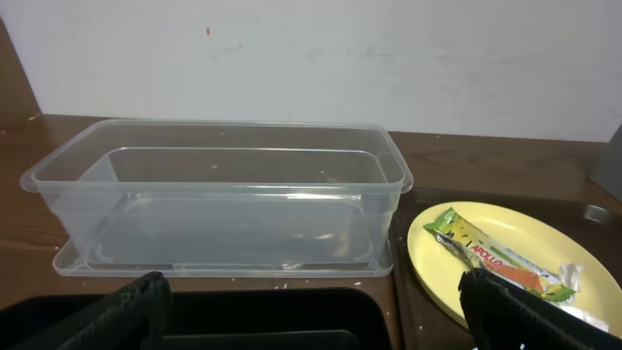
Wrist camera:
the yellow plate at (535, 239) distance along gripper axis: 20.7 centimetres
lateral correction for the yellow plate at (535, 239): right
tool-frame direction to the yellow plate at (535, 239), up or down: down
